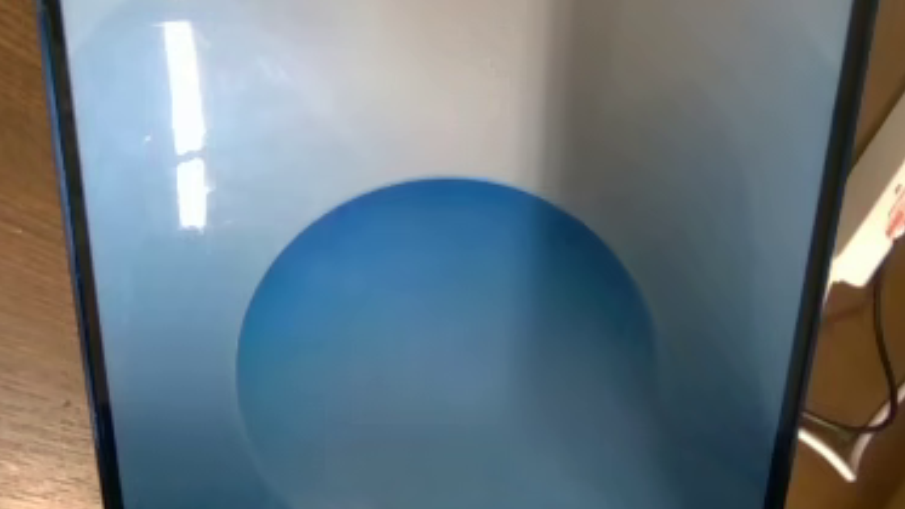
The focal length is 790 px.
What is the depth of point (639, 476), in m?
0.086
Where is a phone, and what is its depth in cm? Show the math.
Position in the image: (457, 90)
Edge pixels: (76, 294), (821, 294)
Size in pixels = 821 − 76 = 745 px
True size ≈ 7.5 cm
Depth = focal length × true size / size in pixels = 790 × 7.5 / 745 = 8.0 cm
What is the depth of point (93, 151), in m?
0.074
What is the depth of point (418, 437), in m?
0.085
